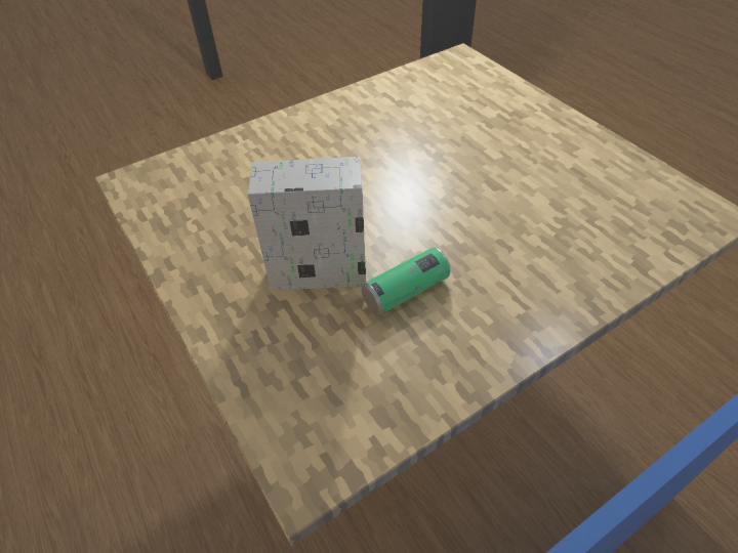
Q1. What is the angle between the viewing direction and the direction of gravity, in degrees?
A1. 41 degrees

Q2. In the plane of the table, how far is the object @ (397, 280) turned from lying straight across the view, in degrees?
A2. 34 degrees

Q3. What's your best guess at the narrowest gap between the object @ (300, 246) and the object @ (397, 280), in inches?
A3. 0.7 inches

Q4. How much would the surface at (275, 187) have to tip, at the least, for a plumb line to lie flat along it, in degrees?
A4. 88 degrees

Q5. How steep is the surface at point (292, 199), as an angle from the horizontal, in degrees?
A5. 90 degrees

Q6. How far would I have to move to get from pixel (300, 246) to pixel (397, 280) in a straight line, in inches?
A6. 5.8 inches

